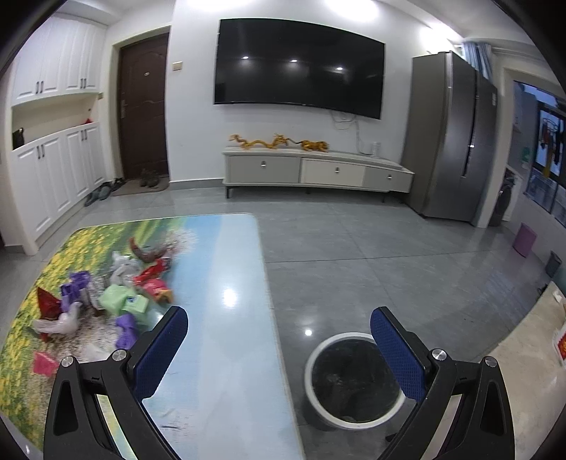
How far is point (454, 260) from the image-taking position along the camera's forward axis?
1.265 m

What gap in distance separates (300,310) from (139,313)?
0.731 metres

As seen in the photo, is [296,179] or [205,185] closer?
[296,179]

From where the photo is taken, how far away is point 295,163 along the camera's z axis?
5.664ft

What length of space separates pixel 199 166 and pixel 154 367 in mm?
2133

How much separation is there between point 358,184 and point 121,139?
2934 mm

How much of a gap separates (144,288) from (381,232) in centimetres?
156.9

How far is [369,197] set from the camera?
2.113 m

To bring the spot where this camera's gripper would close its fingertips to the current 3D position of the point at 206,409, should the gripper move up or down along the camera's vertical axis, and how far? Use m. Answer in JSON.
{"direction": "down", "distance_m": 0.142}

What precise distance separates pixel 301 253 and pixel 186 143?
151.3cm

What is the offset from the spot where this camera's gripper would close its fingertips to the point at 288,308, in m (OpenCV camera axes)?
(0.035, 0.223, 0.769)

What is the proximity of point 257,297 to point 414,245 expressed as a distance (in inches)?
58.49

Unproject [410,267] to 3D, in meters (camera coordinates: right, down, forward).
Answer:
(0.811, 0.128, 1.180)

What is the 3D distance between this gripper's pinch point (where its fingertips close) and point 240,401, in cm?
15.5

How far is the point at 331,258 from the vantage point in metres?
1.209

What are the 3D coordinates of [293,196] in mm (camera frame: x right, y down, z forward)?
(123, -457, 1938)

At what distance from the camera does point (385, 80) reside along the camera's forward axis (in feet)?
5.016

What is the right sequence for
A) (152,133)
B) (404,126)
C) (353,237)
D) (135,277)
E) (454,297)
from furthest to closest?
(152,133), (404,126), (353,237), (454,297), (135,277)

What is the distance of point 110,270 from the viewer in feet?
1.023

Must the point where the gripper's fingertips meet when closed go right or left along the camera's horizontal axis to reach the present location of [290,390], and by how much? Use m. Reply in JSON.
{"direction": "right", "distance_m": 0.035}

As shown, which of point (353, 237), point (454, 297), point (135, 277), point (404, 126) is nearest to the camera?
point (135, 277)

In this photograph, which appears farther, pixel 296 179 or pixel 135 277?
pixel 296 179

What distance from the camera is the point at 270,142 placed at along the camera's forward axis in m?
1.839

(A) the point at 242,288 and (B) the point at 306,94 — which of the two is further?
(B) the point at 306,94

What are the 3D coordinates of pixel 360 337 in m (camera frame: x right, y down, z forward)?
(0.203, 0.228, 0.491)

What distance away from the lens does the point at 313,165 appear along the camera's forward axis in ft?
5.740

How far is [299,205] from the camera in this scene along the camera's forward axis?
1.783 metres
